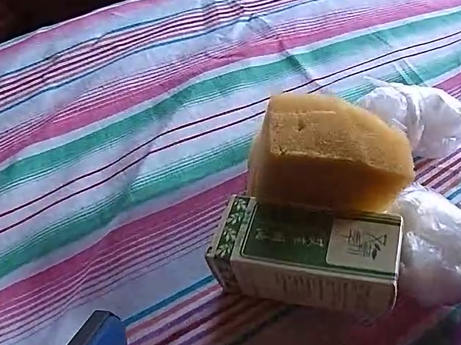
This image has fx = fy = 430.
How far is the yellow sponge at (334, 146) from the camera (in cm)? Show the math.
True size ≈ 4.4 cm
Edge pixels: (326, 211), (341, 99)
Apparent size = √((341 - 326)² + (211 - 99)²) = 113 px
Distance from the camera = focal length · true size / apparent size = 430 · 4.4 / 113 = 16.7 cm
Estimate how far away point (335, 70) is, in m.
0.272
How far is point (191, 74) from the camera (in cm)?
24.5
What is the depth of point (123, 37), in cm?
25.5
